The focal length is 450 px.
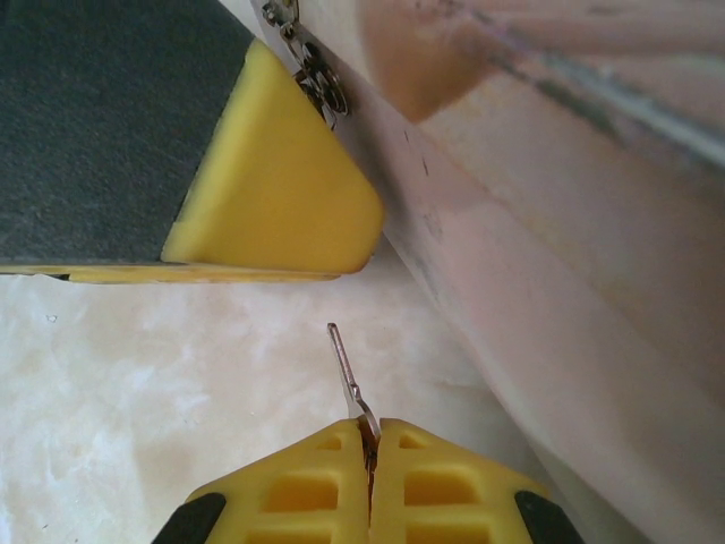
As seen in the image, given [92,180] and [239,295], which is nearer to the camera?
[92,180]

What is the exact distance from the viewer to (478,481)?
2.64 inches

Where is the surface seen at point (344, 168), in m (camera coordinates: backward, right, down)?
(-0.075, -0.003, -0.018)

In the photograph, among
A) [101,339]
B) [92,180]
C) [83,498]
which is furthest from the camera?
[101,339]

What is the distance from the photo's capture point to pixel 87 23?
0.058 metres

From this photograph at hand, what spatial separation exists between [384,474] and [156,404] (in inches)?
5.27

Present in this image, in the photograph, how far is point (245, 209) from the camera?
0.065 m

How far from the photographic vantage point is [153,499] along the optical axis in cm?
15.4

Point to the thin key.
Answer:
(343, 363)

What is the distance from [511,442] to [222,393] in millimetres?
102

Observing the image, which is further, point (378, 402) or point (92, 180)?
point (378, 402)

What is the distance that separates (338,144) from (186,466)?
0.134 m

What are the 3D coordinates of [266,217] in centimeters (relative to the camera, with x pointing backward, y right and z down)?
(-6.7, -1.4, -0.9)

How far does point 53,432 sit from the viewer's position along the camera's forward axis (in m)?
0.180

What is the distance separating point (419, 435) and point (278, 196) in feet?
0.163

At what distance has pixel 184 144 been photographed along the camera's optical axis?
0.200 ft

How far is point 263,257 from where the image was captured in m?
0.069

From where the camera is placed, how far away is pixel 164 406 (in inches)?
6.71
